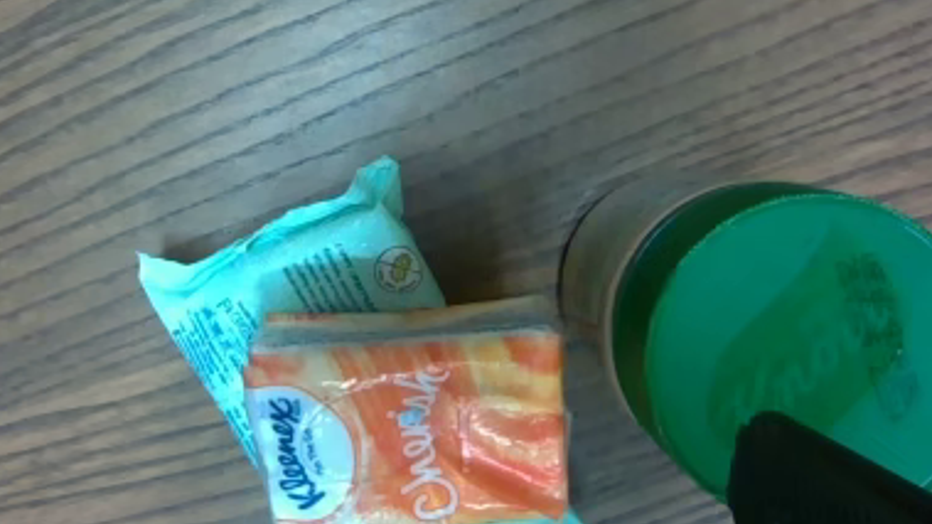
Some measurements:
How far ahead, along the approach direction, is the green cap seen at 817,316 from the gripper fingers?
It's 0.05 metres.

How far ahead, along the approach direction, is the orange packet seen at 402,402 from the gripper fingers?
It's 0.07 metres.

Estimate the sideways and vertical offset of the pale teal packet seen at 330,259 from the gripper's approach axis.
Move the gripper 0.01 metres left and 0.04 metres down.

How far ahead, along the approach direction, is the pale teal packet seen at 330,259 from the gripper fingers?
It's 0.11 metres.

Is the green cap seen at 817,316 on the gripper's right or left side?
Right!

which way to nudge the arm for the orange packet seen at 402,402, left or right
Easy: right.

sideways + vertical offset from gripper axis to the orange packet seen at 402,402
Aligning the claw with the orange packet seen at 402,402 in the gripper's frame takes 0.01 metres right and 0.06 metres down.

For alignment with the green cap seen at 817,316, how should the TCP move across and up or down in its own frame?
To center the green cap seen at 817,316 on the tool axis, the gripper moves 0.09 metres right and 0.02 metres down.

